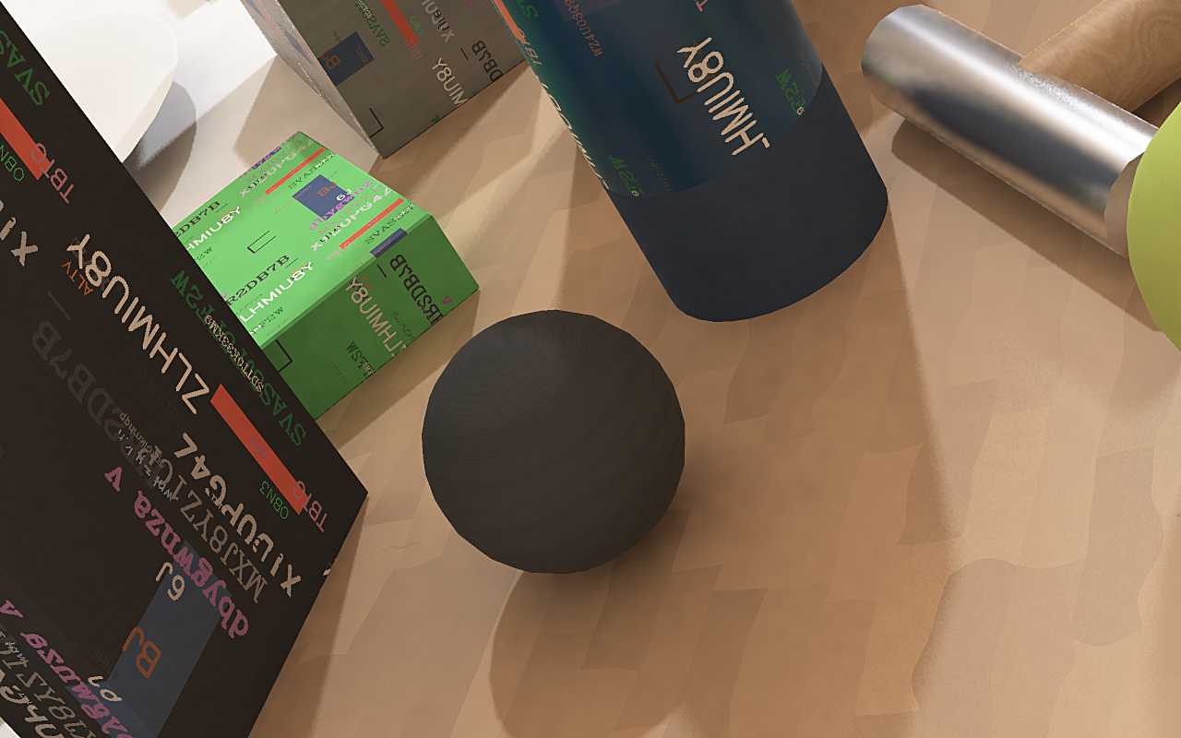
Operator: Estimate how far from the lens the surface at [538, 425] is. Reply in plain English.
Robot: Depth: 44.3 centimeters.
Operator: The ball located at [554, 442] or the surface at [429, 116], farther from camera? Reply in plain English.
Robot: Looks like the surface at [429, 116].
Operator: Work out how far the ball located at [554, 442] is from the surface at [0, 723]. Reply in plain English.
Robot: It comes to 19.1 centimeters.
